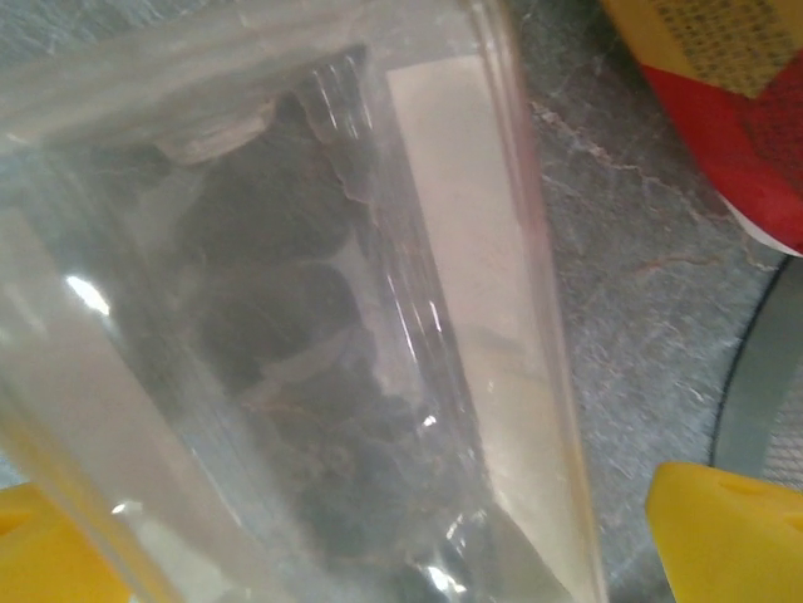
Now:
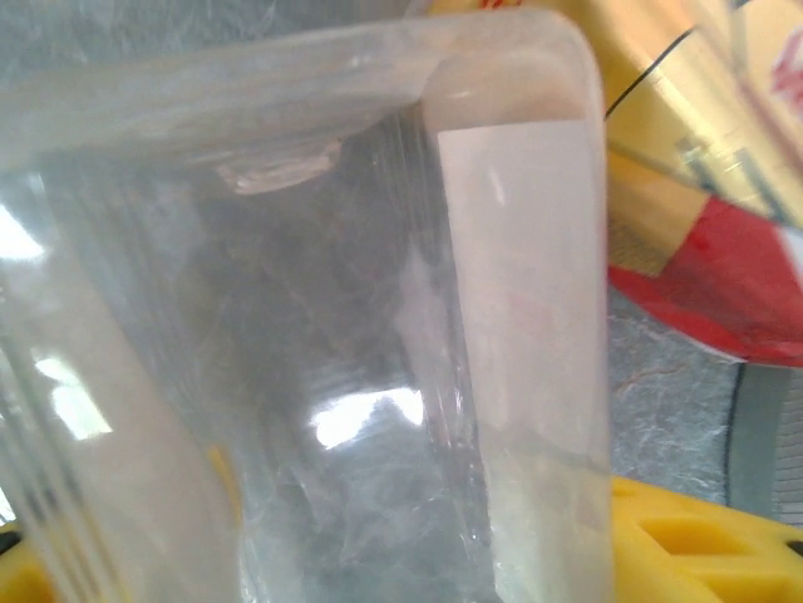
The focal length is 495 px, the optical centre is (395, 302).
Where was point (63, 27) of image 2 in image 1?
out of view
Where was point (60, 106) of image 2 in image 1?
out of view
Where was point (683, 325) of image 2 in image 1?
[747, 193]
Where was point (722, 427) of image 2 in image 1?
[735, 340]
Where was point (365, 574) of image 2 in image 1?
[310, 425]
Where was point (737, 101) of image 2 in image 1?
out of view
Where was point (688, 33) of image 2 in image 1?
out of view
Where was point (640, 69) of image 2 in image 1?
out of view
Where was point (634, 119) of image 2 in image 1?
out of view
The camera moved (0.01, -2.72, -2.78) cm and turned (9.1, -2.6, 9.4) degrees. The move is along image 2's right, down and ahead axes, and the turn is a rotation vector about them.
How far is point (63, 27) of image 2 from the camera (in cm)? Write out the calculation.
Match in image 1: out of view, so can't triangulate
Depth ≈ 10.6 cm
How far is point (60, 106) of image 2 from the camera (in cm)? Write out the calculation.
Match in image 1: out of view, so can't triangulate
Depth ≈ 10.6 cm
